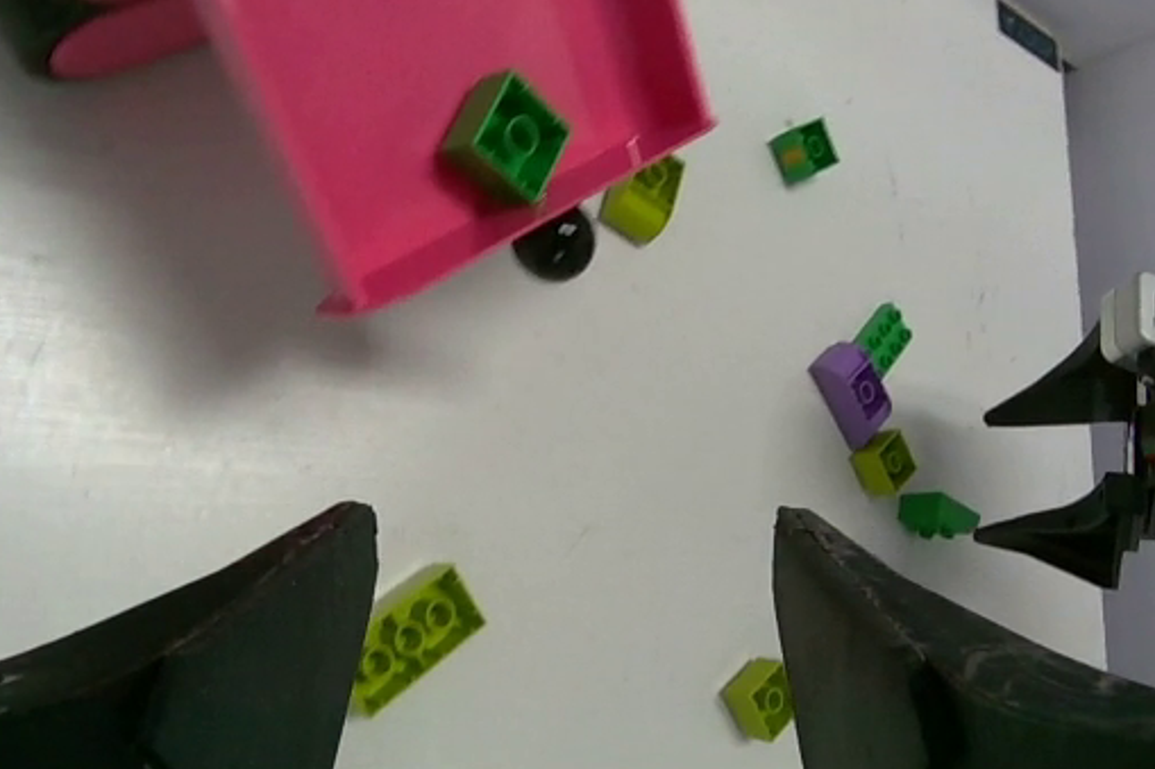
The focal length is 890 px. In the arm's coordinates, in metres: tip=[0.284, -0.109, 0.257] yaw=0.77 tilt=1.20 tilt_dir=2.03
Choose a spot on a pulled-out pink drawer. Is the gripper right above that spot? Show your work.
Pulled-out pink drawer: pixel (348, 10)
Spot straight below the gripper: (189, 572)
Error right in the image ≈ -0.003 m
Error up in the image ≈ 0.167 m
Image right, in the arm's axes = (cos(yaw), sin(yaw)) = (cos(0.77), sin(0.77)) = (0.718, 0.696)
Image up, in the arm's axes = (-sin(yaw), cos(yaw)) = (-0.696, 0.718)
Move = error right * image right + error up * image up = -0.003 * (0.718, 0.696) + 0.167 * (-0.696, 0.718) = (-0.118, 0.118) m
Target = tip + move = (0.284, -0.109) + (-0.118, 0.118) = (0.166, 0.009) m
Distance to move = sqrt((-0.118)^2 + 0.118^2) = 0.167 m
Lined up (within 0.02 m)? 0.167 >= 0.02, so no
